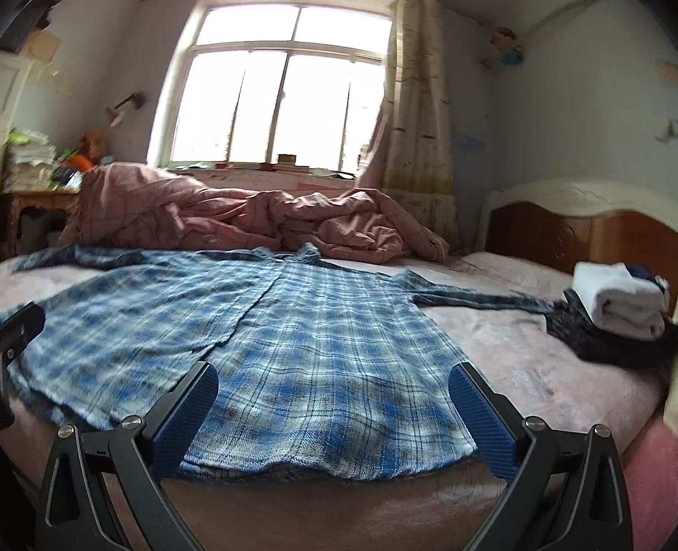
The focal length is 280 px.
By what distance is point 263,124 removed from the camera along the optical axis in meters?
1.59

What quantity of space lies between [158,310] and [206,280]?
186mm

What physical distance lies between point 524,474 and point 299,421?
0.504 feet

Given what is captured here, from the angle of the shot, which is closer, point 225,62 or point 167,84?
point 167,84

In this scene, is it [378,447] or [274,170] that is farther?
[274,170]

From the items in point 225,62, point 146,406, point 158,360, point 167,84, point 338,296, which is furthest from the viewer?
point 225,62

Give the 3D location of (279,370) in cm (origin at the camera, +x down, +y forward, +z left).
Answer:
(8.5, 23.5, 5.3)

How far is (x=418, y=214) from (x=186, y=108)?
1745mm

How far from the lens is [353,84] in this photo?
1578 millimetres

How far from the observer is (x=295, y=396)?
200 millimetres

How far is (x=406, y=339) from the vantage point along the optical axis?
365 millimetres

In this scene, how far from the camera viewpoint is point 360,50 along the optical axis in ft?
4.95

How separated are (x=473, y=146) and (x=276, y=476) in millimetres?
2003

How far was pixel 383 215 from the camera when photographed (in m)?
1.21

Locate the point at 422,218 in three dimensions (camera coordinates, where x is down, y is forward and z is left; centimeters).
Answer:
(-33.2, 152.7, -48.1)

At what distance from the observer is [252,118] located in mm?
1568

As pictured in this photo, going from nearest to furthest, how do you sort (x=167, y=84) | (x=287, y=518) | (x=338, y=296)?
(x=287, y=518), (x=338, y=296), (x=167, y=84)

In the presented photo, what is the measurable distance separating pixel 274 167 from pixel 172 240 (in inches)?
37.01

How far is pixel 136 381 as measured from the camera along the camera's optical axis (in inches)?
6.78

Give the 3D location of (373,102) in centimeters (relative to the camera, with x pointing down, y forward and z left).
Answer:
(-117.6, 161.0, -24.1)

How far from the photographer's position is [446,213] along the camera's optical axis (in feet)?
4.72

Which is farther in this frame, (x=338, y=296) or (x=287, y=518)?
(x=338, y=296)

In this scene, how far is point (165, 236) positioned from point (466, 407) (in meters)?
0.89
